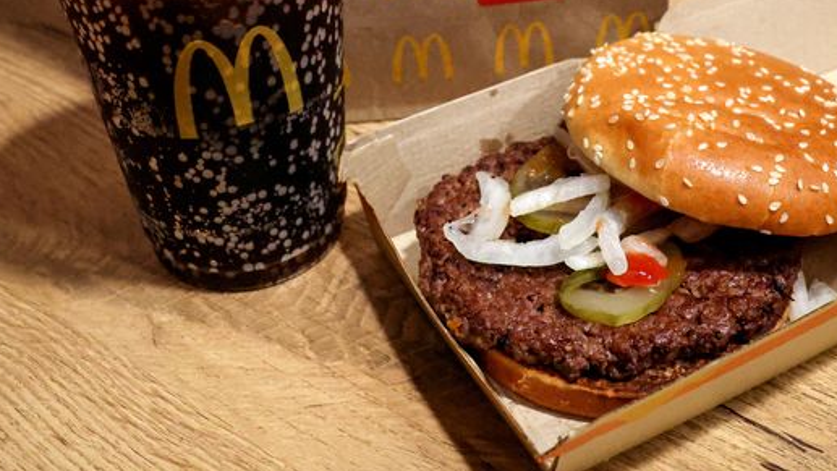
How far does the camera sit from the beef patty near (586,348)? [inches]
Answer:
About 13.2 in from the camera.
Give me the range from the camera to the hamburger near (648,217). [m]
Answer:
Estimated at 0.378 m.
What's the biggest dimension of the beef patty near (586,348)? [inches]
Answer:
I'd say 3.6 in.
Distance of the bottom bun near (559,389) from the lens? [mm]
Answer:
335 mm or so.
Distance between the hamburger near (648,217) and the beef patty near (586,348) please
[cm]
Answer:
Somewhere around 5.5 cm.
